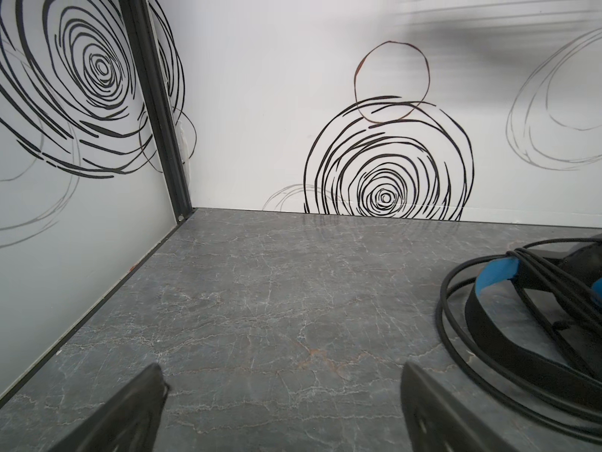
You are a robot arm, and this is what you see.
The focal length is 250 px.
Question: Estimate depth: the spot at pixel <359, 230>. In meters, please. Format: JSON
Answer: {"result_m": 0.447}

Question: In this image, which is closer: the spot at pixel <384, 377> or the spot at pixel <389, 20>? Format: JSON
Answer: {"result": "spot at pixel <384, 377>"}

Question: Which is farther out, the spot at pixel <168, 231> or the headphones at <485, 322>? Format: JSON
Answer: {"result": "spot at pixel <168, 231>"}

